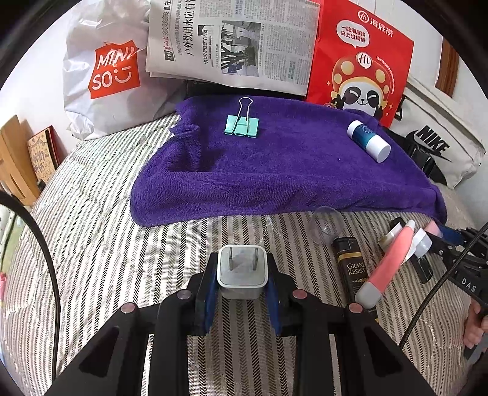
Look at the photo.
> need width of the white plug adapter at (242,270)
~27 millimeters
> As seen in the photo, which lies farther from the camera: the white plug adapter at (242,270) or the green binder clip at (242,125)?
the green binder clip
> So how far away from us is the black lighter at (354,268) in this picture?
~116 millimeters
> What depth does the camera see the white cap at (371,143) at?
~215 millimeters
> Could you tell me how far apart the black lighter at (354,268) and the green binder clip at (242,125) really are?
~203 millimeters
